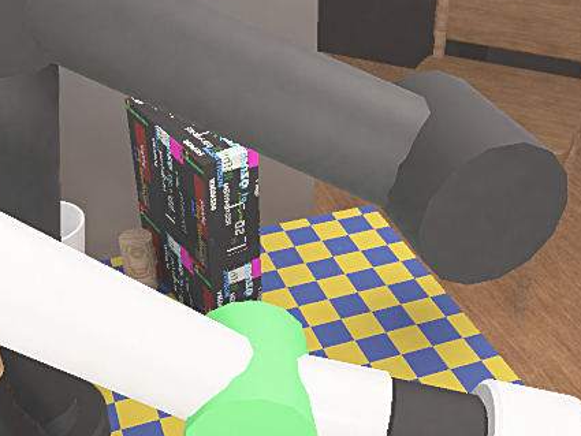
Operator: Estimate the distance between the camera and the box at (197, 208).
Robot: 0.754m
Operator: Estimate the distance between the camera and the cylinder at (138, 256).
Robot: 0.870m
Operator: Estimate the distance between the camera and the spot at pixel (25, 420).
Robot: 0.528m
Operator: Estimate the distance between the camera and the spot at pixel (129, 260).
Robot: 0.873m
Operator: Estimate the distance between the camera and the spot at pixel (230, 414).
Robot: 0.368m
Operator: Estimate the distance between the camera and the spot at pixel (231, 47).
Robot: 0.455m
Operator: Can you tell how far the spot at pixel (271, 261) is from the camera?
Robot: 0.956m
